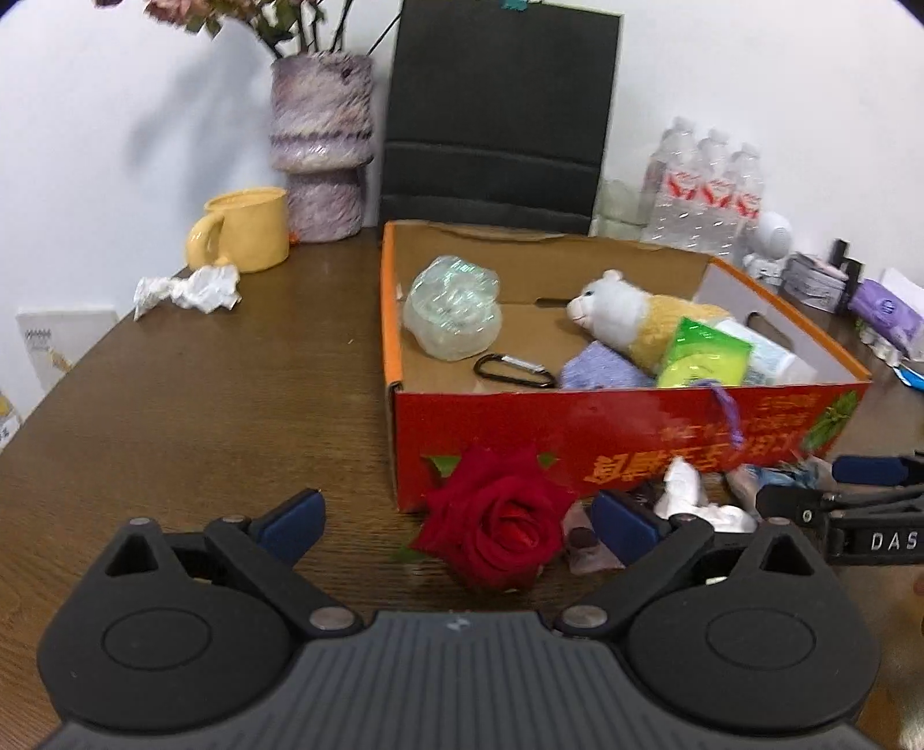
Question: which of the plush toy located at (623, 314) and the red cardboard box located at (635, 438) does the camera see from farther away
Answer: The plush toy is farther.

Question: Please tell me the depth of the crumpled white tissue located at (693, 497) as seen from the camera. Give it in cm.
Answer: Maybe 17.8 cm.

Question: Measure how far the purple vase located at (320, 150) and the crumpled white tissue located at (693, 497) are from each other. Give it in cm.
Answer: They're about 48.2 cm apart.

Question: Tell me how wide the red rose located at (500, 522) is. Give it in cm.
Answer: Probably around 4.7 cm.

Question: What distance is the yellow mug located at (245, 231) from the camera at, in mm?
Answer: The depth is 384 mm.

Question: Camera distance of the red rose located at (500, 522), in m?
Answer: I'd say 0.142 m.

